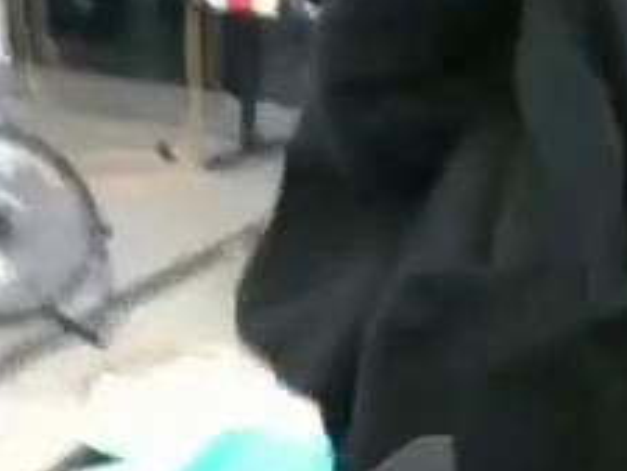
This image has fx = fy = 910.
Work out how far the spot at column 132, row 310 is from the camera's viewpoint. approx. 3010 mm
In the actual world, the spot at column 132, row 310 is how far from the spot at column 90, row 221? approx. 355 mm
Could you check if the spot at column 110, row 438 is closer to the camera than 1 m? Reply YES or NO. YES
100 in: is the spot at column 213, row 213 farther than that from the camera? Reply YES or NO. YES
